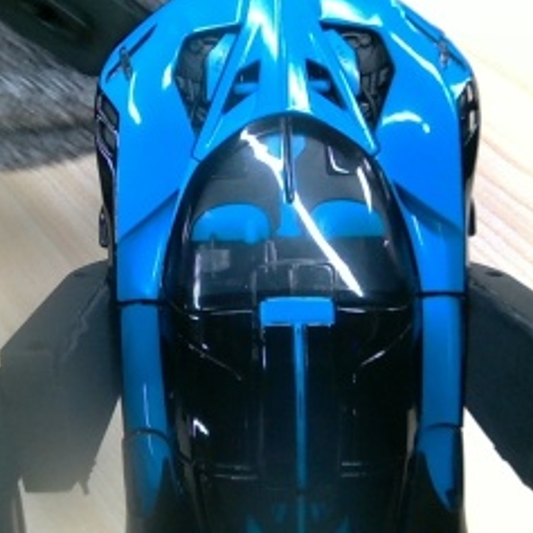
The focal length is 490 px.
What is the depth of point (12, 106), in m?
0.134
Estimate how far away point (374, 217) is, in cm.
7.3
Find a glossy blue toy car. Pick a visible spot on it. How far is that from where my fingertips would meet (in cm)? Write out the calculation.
Where the fingertips would meet: at (276, 291), depth: about 11.2 cm
Glossy blue toy car: at (288, 111), depth: about 7.5 cm
Ahead = object depth - fingertip depth = 7.5 - 11.2 = -3.7 cm
Right of the fingertips: about -0.1 cm
Down from the fingertips: about -3.0 cm
Straight-line distance = sqrt(ahead^2 + right^2 + down^2) = sqrt((-3.7)^2 + (-0.1)^2 + (-3.0)^2) = 4.8 cm
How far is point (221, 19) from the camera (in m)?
0.078
